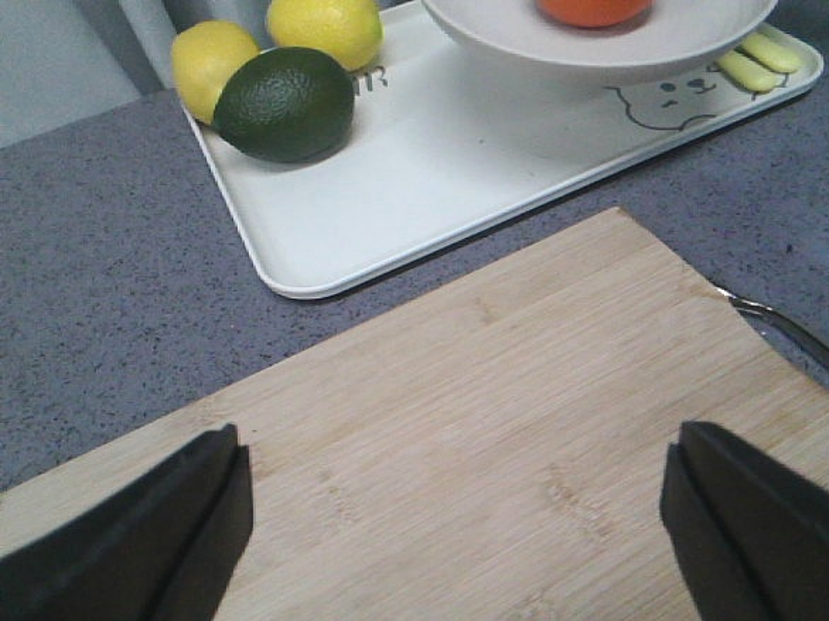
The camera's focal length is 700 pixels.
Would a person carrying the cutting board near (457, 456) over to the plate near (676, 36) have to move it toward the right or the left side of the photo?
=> right
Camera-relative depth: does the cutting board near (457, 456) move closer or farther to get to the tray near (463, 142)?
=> farther
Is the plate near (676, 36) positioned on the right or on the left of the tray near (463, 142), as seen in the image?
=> right
